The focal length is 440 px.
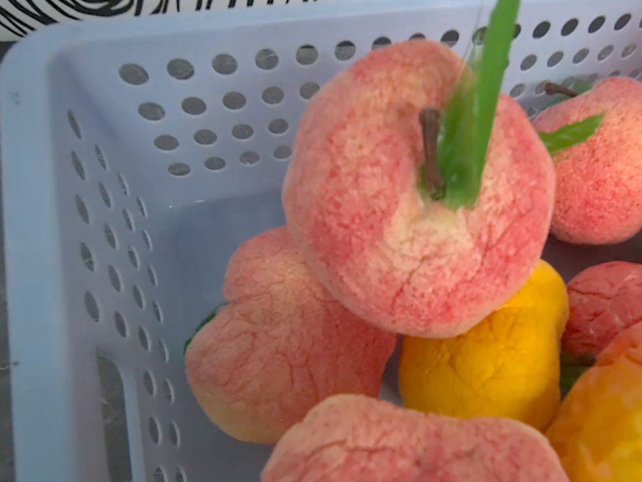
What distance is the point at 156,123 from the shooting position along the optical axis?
0.630 ft

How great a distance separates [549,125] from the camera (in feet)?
0.606

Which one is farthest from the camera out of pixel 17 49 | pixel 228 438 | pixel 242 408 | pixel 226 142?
pixel 226 142

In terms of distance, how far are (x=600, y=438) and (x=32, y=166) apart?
167 millimetres

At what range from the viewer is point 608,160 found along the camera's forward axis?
0.545 feet

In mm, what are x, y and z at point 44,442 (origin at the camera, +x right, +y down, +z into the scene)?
(-59, 43, 110)

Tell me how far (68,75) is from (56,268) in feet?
0.218

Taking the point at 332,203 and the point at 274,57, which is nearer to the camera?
the point at 332,203

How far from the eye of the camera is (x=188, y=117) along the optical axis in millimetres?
193

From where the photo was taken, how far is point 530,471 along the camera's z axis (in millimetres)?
69

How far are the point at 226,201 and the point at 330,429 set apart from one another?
166 mm

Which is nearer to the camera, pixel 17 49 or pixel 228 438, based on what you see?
pixel 17 49

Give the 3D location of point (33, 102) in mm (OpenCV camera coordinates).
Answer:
(-78, -35, 153)

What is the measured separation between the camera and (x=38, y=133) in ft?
0.487

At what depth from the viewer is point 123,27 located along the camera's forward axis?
16.8cm

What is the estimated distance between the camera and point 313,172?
110 millimetres

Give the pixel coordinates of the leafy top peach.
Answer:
(417, 208)

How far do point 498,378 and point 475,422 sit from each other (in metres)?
0.059
